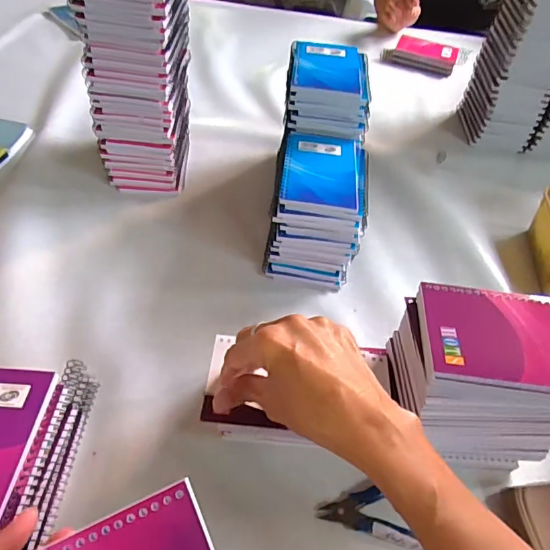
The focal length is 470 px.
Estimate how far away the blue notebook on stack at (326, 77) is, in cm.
56.3
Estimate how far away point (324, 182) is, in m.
0.510
